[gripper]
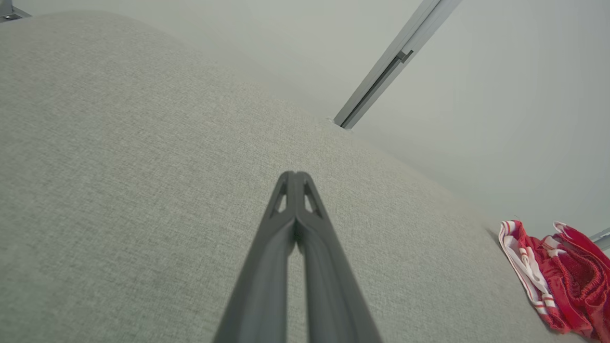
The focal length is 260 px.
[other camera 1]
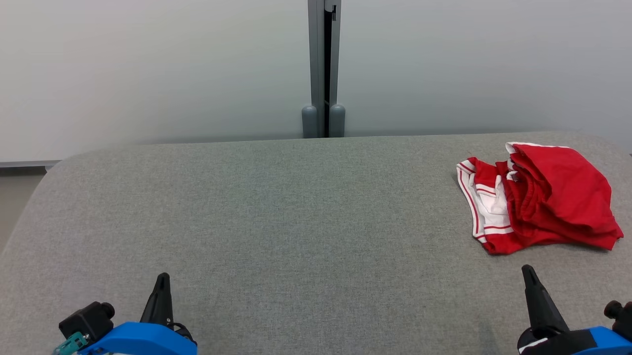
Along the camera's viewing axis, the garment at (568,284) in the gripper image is 372 millimetres out.
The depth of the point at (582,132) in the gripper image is 692 millimetres.
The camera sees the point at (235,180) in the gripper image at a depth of 241 millimetres.
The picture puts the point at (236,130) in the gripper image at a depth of 293 millimetres.
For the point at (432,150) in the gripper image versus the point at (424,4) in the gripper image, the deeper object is the point at (432,150) in the gripper image.
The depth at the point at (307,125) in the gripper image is 392 millimetres.
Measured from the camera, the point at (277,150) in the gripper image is 303 millimetres away.
